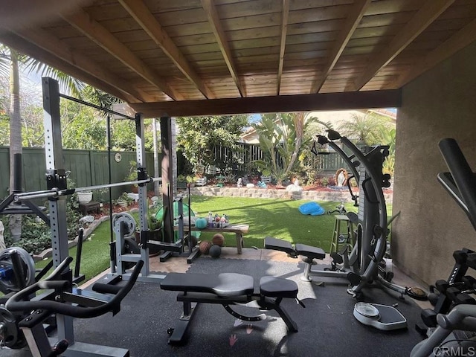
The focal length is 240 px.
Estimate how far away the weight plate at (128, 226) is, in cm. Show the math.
Opposite edges: (125, 211), (125, 236)
Physical size ≈ 31.5 cm
Size in pixels = 236 − 211 = 25 px
Distance from the camera = focal length × physical size / size in pixels = 240 × 31.5 / 25 = 302.4 cm
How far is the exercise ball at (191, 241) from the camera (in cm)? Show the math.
Opposite edges: (190, 234), (190, 248)
Physical size ≈ 23.9 cm
Size in pixels = 248 − 234 = 14 px
Distance from the camera = focal length × physical size / size in pixels = 240 × 23.9 / 14 = 409.7 cm
